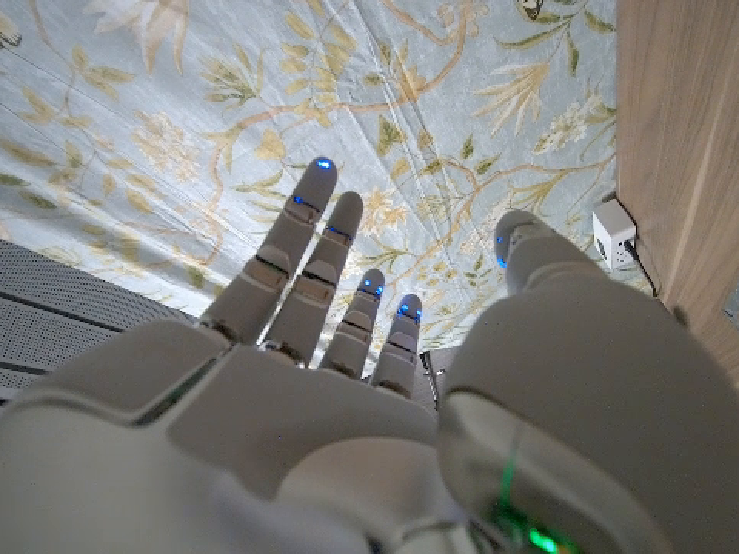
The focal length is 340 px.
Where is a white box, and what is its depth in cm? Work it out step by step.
Pixel: (613, 236)
Edges: (610, 199), (620, 267)
Span in pixels = √((620 − 610)² + (267 − 199)²) = 69 px
Physical span ≈ 14.3 cm
Depth = focal length × physical span ÷ span in pixels = 340 × 14.3 ÷ 69 = 70.5 cm
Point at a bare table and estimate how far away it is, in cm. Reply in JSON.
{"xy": [725, 140], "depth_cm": 33.1}
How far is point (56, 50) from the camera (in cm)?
34.4
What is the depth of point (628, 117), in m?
0.485
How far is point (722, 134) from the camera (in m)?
0.333
